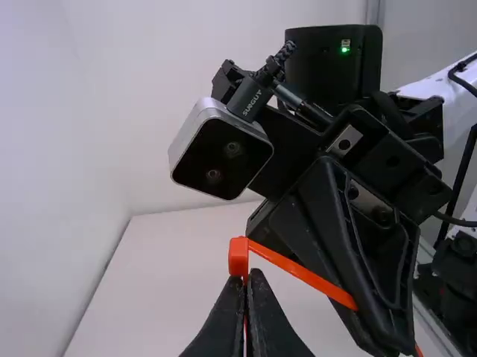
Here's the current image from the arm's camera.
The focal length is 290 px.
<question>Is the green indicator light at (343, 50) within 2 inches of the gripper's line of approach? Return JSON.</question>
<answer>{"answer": false}</answer>
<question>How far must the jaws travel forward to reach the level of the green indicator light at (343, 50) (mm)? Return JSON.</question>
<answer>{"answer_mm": 152}</answer>
